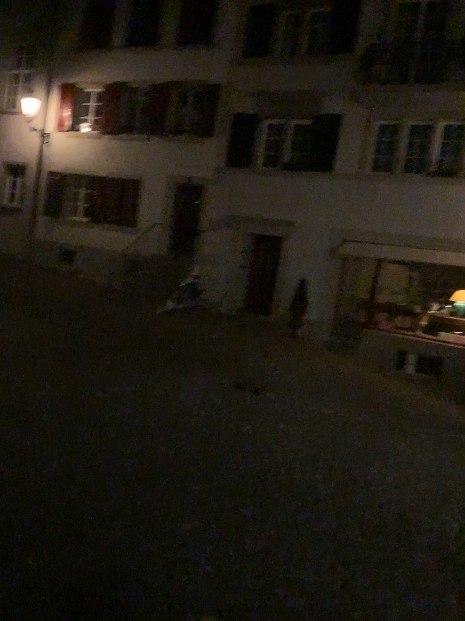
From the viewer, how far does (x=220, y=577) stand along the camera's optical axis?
276 centimetres

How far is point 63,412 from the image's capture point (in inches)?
177

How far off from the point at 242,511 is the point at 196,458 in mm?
839

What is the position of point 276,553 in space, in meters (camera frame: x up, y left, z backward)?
(-1.50, -0.27, -3.10)

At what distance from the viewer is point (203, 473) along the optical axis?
4051 mm

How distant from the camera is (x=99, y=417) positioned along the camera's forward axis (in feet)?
15.3

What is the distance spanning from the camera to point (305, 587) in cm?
284

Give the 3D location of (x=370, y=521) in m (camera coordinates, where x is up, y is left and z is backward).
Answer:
(-1.63, -1.04, -3.87)

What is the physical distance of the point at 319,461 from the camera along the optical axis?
4.92 meters

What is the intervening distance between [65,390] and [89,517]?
7.00 feet

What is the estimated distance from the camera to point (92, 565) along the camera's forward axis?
257cm

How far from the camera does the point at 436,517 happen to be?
168 inches

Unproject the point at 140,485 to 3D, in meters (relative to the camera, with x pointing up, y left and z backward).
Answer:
(-1.26, 0.64, -3.60)

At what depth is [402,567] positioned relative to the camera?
3275 millimetres
